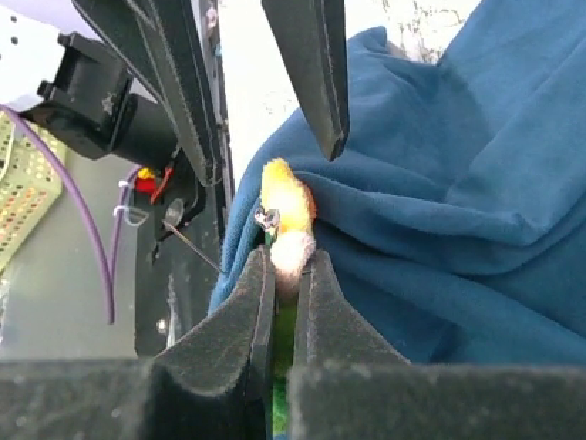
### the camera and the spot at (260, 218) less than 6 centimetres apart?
No

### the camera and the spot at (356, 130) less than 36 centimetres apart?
Yes

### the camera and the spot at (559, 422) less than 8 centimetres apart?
Yes

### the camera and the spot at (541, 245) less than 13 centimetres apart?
No

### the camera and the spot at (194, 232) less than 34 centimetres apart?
No

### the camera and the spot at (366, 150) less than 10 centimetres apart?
No

